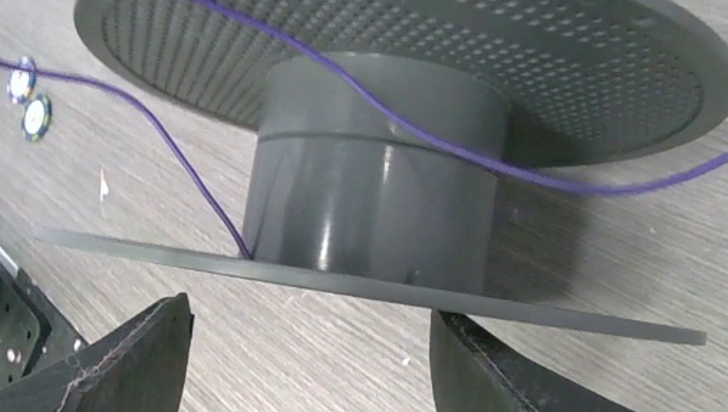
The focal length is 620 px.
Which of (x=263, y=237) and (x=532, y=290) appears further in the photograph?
(x=532, y=290)

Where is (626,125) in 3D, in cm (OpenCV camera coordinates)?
(7.3, -2.2, 18.1)

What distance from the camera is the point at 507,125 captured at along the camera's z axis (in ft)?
0.632

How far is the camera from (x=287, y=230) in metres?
0.162

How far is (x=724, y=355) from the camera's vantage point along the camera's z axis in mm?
236

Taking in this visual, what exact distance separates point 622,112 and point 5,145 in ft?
1.715

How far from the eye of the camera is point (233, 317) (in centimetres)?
35.9

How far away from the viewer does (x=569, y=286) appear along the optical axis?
0.268m

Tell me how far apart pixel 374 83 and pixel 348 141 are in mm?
15

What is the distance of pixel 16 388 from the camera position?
8.7 cm

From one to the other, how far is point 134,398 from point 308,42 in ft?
0.308

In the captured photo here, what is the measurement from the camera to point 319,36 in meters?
0.151

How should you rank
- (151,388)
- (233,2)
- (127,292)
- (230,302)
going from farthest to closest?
(127,292), (230,302), (233,2), (151,388)

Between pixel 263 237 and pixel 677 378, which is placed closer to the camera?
pixel 263 237

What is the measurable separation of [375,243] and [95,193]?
0.356m

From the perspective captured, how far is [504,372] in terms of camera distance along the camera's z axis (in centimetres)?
9.8

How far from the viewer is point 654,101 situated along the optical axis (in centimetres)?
16.4

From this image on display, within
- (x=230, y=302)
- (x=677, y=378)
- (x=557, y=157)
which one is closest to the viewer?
(x=557, y=157)

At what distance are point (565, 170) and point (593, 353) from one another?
0.078 metres

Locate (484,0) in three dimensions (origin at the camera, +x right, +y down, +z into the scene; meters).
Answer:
(0.024, -0.041, 0.130)

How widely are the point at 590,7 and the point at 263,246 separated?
0.315 ft

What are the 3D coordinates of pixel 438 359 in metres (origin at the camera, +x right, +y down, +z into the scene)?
(0.016, 0.034, 0.135)

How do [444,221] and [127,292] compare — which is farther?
[127,292]
